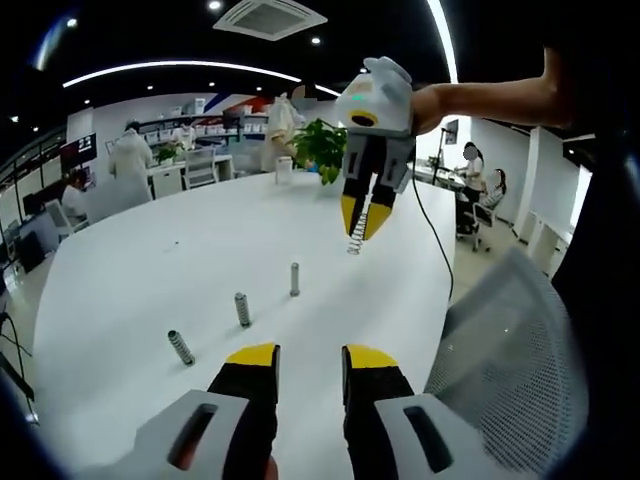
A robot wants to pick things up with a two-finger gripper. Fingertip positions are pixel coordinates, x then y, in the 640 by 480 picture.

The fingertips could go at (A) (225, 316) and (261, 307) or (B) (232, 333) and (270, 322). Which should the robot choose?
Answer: A

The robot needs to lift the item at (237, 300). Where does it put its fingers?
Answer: [[237, 327], [249, 298]]

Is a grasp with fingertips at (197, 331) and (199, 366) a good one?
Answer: No

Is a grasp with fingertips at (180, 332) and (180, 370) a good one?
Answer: Yes

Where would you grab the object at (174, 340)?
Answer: [[169, 363], [195, 337]]

